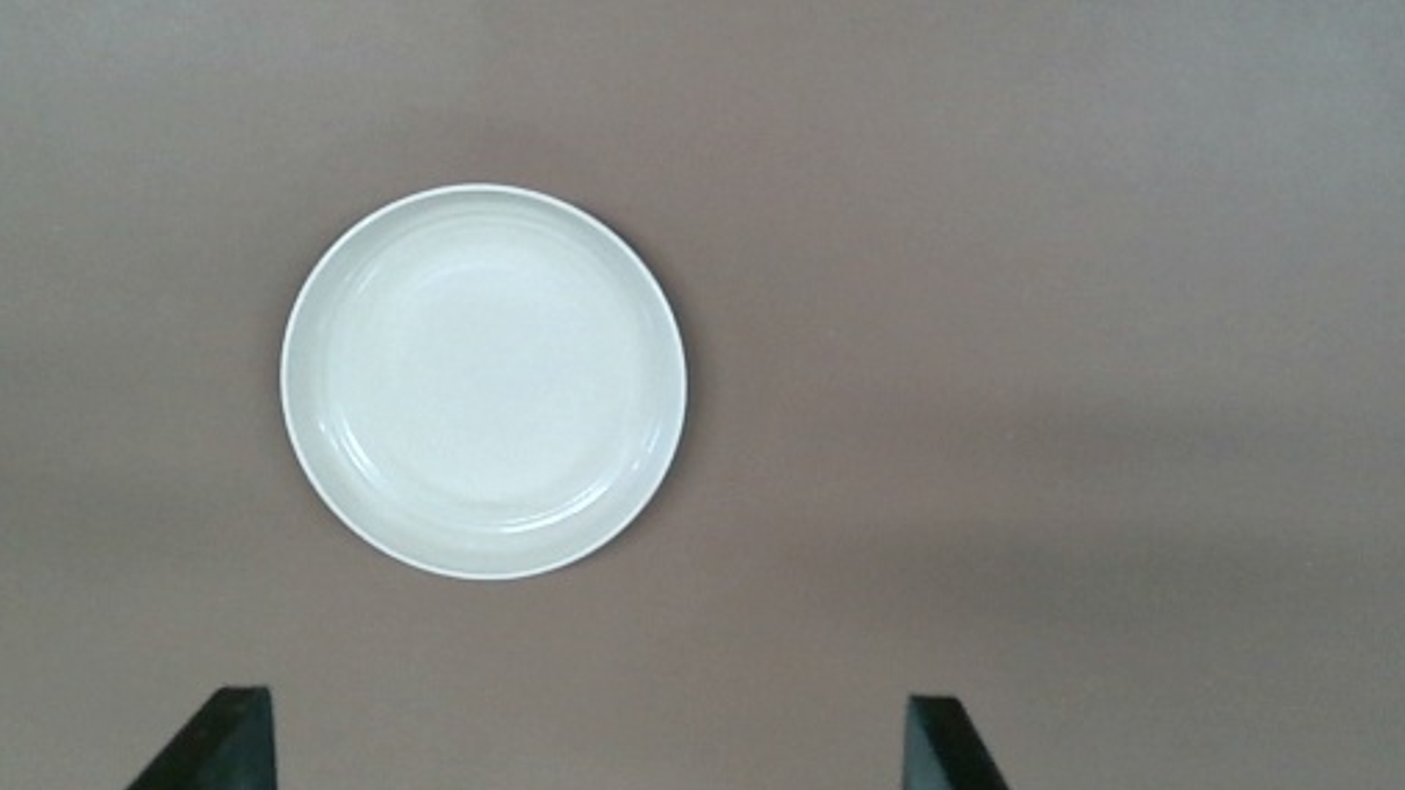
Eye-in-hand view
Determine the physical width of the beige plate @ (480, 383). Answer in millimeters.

199 millimeters

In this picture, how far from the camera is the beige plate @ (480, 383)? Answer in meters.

0.545 meters

